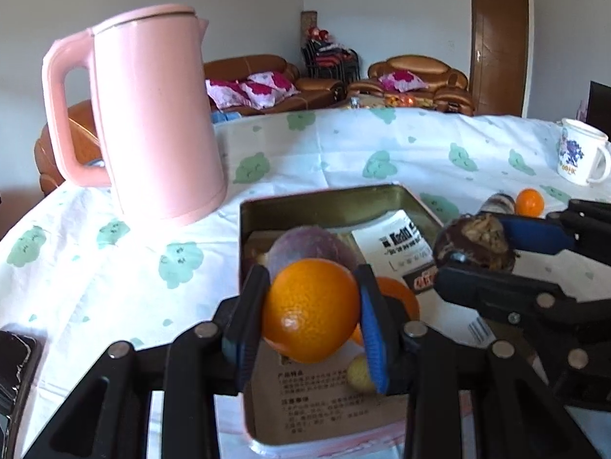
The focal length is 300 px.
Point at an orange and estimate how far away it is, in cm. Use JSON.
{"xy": [313, 299], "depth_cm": 9.3}
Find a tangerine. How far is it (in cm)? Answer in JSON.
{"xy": [528, 200], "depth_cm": 27.3}
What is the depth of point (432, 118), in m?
0.45
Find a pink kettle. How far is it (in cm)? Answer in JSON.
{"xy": [143, 61], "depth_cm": 22.1}
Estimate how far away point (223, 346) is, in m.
0.07
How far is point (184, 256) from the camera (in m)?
0.25
